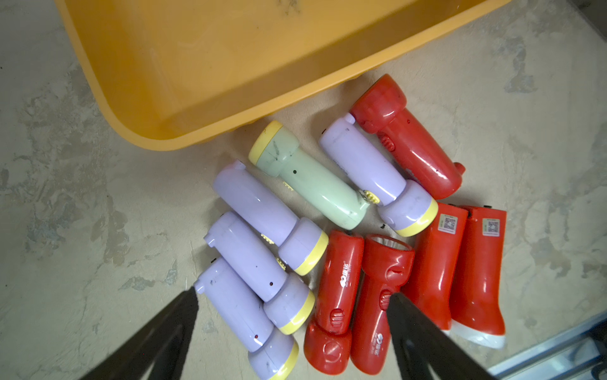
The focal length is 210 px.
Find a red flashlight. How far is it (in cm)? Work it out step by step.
Location: (380, 112)
Endpoints: (367, 90), (451, 194)
Size in the image = sqrt((451 - 367)**2 + (194 - 90)**2) = 134 px
Physical size ~ 11.9 cm
Distance = focal length * physical size / size in the image = 210 * 11.9 / 134 = 18.6 cm
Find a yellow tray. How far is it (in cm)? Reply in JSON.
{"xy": [190, 67], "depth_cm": 22.3}
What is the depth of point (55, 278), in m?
0.24
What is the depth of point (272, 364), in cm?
19.4
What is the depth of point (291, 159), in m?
0.19
